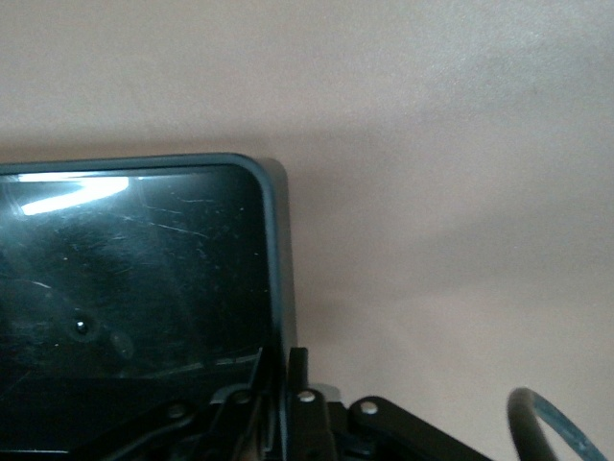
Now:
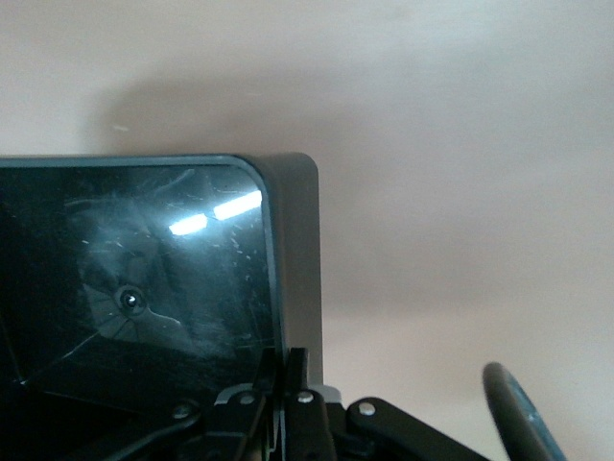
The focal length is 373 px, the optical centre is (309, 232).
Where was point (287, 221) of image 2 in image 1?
moved
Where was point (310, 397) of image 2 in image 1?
on the gripper
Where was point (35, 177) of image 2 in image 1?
out of view
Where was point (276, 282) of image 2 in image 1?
moved
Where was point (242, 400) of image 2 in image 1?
on the gripper
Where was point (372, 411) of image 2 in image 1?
on the gripper
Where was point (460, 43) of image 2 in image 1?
out of view
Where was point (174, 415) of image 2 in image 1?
on the gripper
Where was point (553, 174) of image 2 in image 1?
out of view
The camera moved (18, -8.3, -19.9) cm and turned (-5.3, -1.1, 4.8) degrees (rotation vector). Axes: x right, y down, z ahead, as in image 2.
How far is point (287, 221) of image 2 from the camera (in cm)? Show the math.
In image 1: it moved, so can't triangulate
Depth by eye ≈ 14.6 cm
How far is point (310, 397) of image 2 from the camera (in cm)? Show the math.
In image 1: it moves with the camera, so can't triangulate
Depth by eye ≈ 11.7 cm
